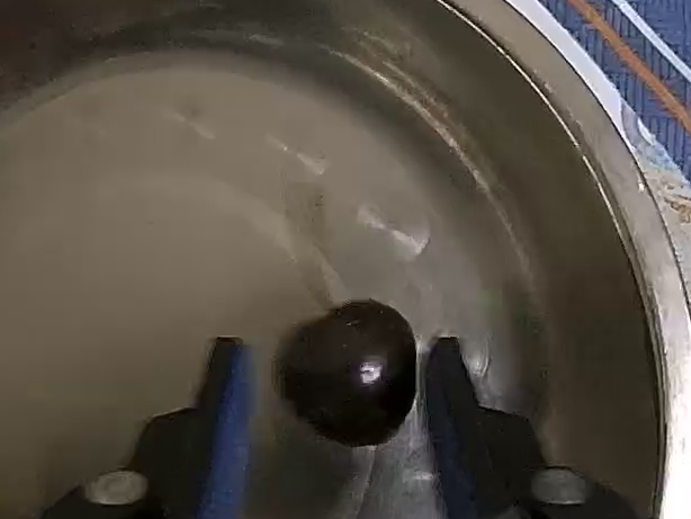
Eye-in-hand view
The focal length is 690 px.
<question>width check, the dark glossy cherry vs 10 millimeters: is it wider
Return a boolean.</question>
<answer>True</answer>
<question>What's the distance from my viewpoint to the dark glossy cherry (mm)? Reply in plain English.</question>
<answer>Somewhere near 112 millimeters.</answer>
